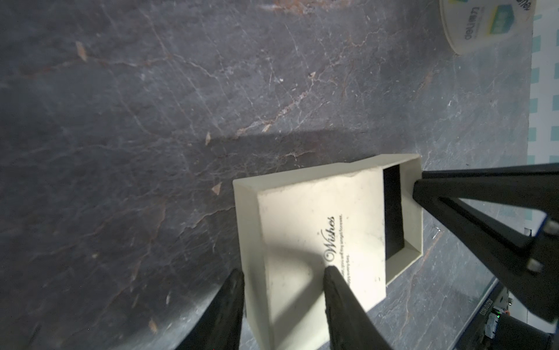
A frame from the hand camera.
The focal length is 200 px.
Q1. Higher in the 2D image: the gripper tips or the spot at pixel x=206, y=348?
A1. the gripper tips

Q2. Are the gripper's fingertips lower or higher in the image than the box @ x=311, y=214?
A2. lower

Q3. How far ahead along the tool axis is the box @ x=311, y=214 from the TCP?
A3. approximately 9 mm

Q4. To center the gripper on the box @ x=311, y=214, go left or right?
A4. right

